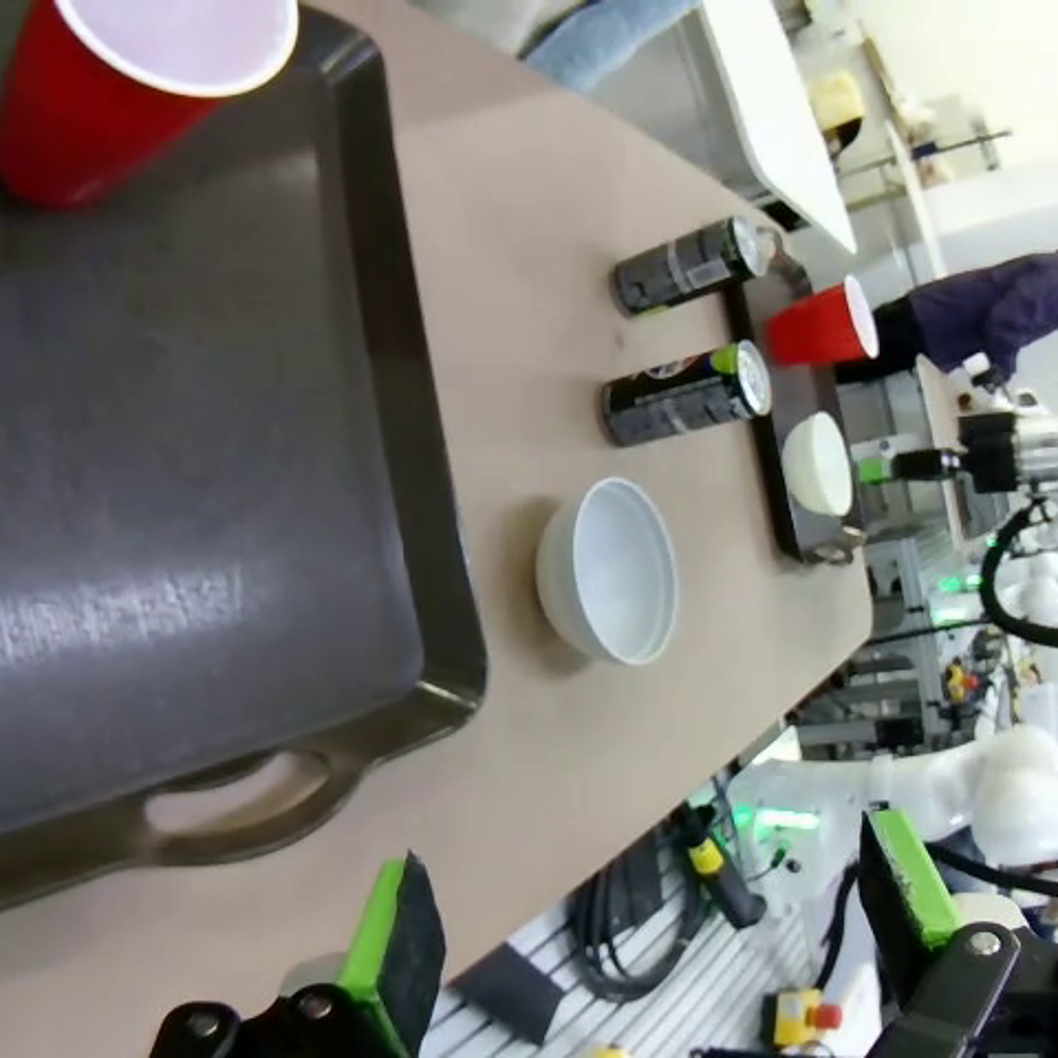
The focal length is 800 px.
Prompt: From this photo, how wide is the slim dark drink can located at (715,386) (m)? Return JSON.
Response: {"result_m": 0.047}

Prompt: Length of the slim dark drink can located at (715,386) (m)? Return JSON.
Response: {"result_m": 0.119}

Prompt: In this picture, how far from the camera is the tray located at (186,545) (m)? Return JSON.
Response: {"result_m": 0.282}

